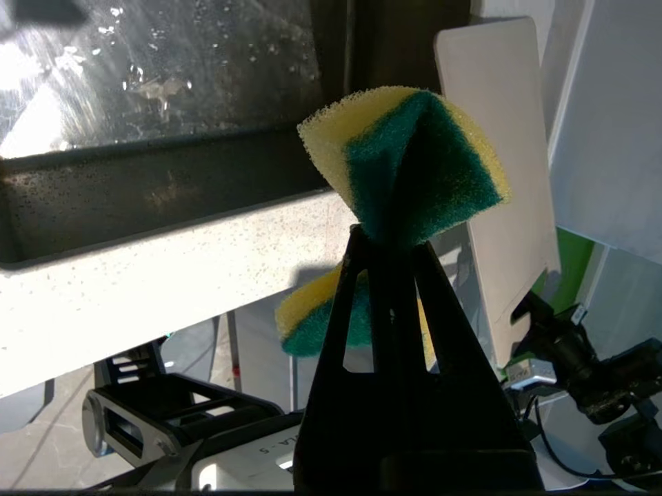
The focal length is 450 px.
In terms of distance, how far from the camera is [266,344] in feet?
4.223

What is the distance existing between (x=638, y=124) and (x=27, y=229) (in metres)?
0.690

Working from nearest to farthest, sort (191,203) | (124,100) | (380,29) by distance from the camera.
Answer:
(191,203) → (124,100) → (380,29)

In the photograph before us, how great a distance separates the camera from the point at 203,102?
57.7 cm

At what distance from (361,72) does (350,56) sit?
0.030m

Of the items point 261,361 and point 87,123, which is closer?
point 87,123

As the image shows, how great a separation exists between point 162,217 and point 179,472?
0.271m

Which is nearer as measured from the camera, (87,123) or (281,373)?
(87,123)

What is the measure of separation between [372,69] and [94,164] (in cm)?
40.1

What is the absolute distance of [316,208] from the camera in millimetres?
464

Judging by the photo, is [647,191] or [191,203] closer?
[191,203]

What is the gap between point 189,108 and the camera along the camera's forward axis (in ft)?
1.863

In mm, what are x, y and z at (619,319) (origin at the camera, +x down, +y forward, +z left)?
(176, 1061, -704)

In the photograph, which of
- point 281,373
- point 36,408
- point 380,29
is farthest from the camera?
point 281,373

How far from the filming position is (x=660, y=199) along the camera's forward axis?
0.557 meters

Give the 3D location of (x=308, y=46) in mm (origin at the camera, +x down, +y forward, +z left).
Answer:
(-289, 646, 33)

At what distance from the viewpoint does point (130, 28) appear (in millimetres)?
501

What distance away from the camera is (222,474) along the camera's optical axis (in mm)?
474

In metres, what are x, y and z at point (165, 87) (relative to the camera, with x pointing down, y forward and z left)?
(-0.192, 0.542, 0.199)

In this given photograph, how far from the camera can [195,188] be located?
0.458 m

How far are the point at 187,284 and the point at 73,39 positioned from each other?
293 millimetres

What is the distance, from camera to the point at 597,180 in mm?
621

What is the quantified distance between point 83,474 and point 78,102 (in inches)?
52.96
